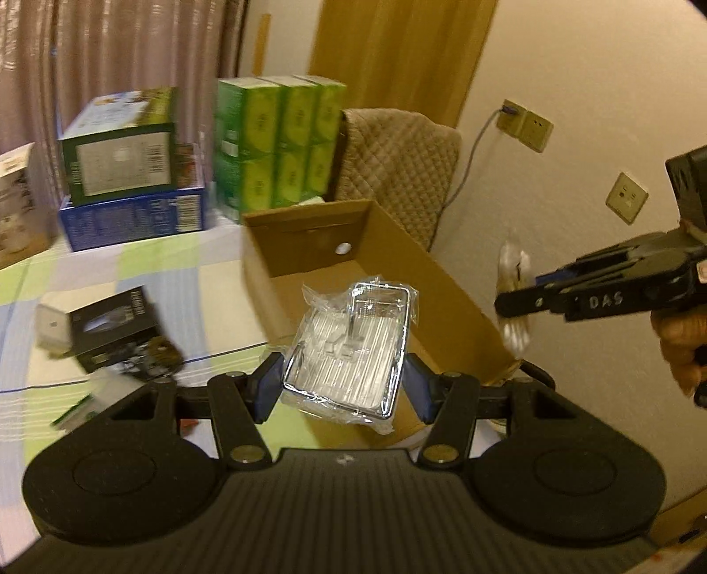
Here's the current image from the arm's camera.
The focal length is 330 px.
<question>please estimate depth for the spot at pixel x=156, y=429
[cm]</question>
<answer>6.0 cm</answer>
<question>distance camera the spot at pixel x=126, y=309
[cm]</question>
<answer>36.2 cm</answer>
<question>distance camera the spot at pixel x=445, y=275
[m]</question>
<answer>0.407 m</answer>
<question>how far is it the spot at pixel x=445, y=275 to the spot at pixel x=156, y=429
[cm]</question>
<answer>38.9 cm</answer>
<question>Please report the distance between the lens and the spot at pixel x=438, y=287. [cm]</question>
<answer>42.5 cm</answer>
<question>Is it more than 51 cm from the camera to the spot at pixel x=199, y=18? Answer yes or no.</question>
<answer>Yes</answer>
